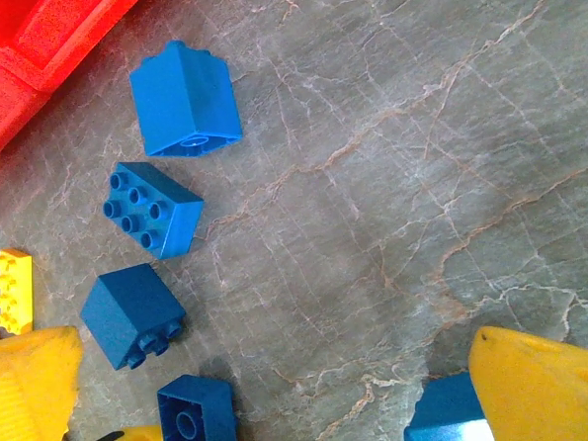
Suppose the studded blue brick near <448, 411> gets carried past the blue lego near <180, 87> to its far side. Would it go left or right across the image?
Left

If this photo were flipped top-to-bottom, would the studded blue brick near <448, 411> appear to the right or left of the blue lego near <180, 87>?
Right

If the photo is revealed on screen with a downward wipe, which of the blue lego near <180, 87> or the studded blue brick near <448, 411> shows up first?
The blue lego

